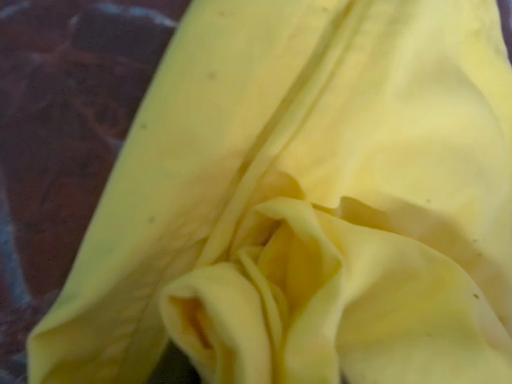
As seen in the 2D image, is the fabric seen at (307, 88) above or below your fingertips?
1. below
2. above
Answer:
2
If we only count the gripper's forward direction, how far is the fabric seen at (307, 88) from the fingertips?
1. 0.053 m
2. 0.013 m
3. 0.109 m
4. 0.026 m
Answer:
4
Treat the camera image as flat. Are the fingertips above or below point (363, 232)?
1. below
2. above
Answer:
1
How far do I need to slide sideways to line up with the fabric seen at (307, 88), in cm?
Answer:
1.9 cm to the right
